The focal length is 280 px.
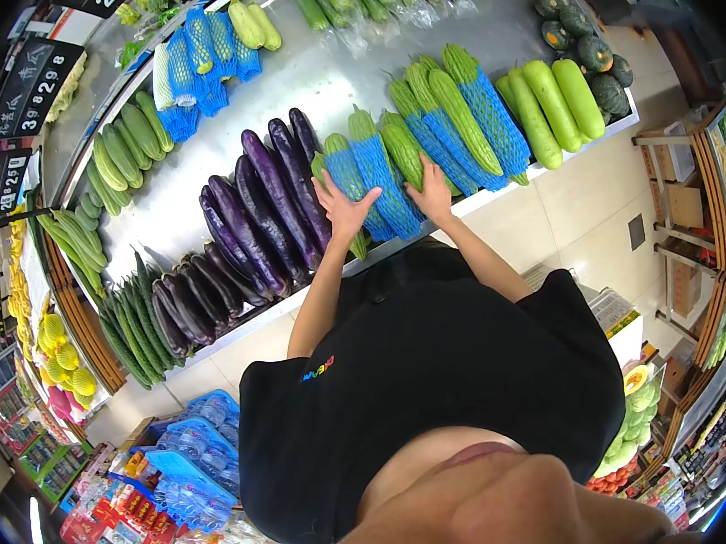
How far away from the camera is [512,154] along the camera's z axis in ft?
1.57

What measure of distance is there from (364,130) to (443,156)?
208mm

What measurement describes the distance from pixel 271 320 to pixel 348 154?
0.48 meters

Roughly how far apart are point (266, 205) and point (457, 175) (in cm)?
43.9

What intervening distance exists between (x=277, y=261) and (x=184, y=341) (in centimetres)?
34.4

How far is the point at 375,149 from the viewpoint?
0.48m

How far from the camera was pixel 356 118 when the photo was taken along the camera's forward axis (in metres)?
0.47

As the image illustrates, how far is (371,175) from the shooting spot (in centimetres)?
50.7

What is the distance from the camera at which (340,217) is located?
529 millimetres

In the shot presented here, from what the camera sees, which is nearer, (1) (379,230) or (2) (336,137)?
(2) (336,137)

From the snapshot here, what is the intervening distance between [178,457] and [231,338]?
1.48m

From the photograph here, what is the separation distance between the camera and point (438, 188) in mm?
532

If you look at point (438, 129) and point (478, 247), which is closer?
point (478, 247)

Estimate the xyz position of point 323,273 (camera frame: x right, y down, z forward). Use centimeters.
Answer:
(-7.0, 0.3, 49.5)

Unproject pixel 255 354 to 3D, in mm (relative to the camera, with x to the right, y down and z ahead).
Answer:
(-684, 524, 1639)

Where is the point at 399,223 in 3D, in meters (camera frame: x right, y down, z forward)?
(0.074, -0.099, 0.557)

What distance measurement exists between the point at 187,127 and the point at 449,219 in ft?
2.28

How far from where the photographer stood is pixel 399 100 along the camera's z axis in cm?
53.9

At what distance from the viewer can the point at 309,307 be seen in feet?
1.52

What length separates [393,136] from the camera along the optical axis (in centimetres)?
52.9
